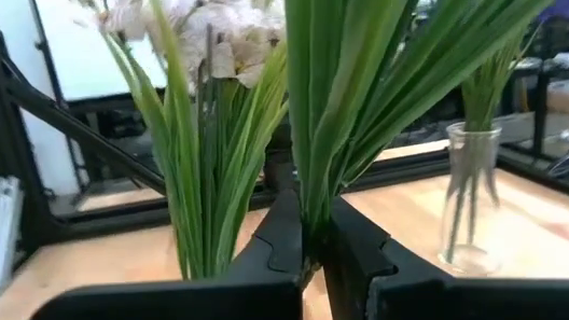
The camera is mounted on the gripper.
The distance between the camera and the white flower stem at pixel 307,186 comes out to 9 centimeters.
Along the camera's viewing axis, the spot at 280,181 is 53 centimeters out.
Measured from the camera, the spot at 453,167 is 34 centimeters away.
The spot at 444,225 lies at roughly 36 centimeters from the camera.
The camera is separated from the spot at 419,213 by 47 centimeters.
